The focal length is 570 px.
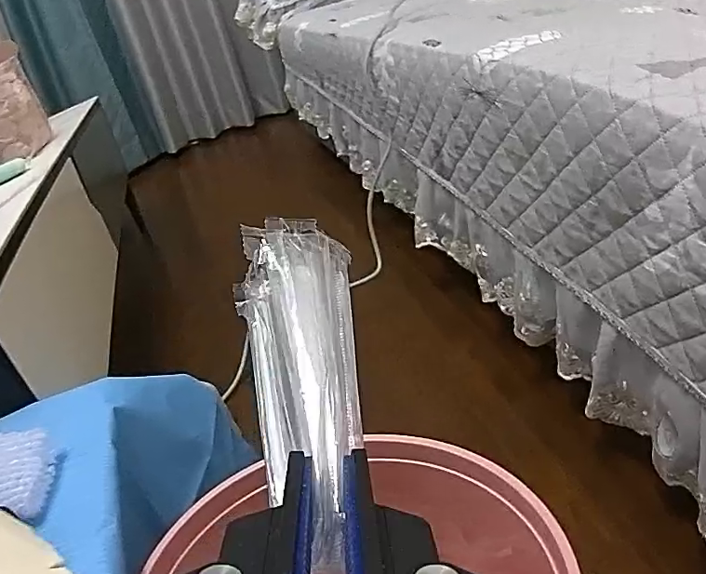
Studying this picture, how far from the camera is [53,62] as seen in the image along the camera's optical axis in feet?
5.944

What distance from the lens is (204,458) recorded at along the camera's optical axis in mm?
474

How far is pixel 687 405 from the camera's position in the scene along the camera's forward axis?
43.2 centimetres

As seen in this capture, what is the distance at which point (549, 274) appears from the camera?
615mm

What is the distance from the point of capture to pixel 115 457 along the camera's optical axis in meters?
0.348

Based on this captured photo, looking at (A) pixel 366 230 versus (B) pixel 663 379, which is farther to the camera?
(A) pixel 366 230

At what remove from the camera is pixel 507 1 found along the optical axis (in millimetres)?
955

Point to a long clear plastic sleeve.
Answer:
[303,337]

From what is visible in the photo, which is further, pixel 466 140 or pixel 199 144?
pixel 199 144

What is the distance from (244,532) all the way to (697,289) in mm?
410

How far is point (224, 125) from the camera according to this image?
220.9 cm

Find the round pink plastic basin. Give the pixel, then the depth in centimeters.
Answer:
(550,560), 26.7 centimeters

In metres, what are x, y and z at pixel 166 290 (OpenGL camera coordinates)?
(-0.416, -0.005, -1.229)

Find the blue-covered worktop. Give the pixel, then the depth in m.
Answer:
(150, 411), 0.437 m

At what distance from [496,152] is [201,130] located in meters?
1.801

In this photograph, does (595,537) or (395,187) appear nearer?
(595,537)

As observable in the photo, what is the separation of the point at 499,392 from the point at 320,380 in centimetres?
64.8

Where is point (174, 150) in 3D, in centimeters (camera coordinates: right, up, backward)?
(-70.7, 55.6, -216.8)

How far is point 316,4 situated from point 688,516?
1592mm

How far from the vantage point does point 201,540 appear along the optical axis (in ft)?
1.090
